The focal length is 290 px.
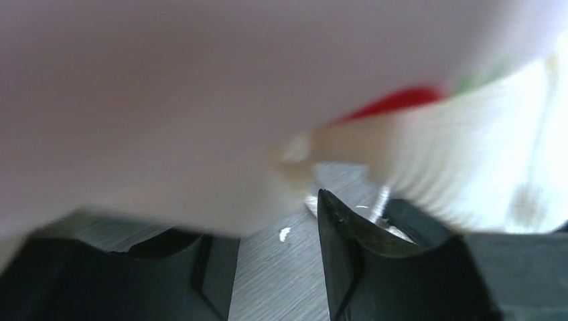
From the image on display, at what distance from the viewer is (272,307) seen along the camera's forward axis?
0.591ft

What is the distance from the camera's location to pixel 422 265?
43mm

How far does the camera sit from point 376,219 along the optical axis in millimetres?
218

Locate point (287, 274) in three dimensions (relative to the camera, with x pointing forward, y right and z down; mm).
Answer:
(187, 3, 72)

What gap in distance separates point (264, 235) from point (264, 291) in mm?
34

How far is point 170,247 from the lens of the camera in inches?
2.90

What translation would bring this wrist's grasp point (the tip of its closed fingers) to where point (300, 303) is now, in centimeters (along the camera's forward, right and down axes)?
(3.8, 1.3, 7.4)

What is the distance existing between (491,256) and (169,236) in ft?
0.26

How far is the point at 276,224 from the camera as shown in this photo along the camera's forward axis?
0.19 meters

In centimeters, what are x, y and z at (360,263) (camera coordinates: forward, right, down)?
(6.7, 1.8, 2.3)

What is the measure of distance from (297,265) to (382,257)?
141mm

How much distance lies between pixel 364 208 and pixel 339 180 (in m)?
0.03

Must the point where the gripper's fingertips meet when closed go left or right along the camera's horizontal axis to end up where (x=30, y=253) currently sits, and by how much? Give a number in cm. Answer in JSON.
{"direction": "left", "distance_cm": 2.7}

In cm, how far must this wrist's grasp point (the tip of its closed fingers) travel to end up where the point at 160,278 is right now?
10.0

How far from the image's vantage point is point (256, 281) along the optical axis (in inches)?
7.03

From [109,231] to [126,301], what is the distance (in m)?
0.13

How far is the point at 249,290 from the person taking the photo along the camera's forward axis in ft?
0.58

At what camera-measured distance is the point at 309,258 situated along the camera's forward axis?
0.19 m

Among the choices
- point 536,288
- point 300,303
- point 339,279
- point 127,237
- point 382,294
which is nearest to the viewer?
point 536,288

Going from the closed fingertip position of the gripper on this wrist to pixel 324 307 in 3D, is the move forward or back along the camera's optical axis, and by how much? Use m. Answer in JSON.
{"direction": "forward", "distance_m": 0.044}

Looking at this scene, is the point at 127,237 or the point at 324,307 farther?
the point at 324,307

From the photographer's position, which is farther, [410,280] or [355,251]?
[355,251]

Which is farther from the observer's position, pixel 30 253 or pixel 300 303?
pixel 300 303

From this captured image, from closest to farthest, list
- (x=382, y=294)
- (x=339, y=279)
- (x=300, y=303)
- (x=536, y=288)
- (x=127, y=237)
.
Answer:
(x=536, y=288) → (x=382, y=294) → (x=339, y=279) → (x=127, y=237) → (x=300, y=303)

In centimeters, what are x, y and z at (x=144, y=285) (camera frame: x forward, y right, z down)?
(5.0, -2.4, 2.1)

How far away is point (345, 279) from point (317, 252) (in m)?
0.12

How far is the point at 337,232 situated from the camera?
0.09 m
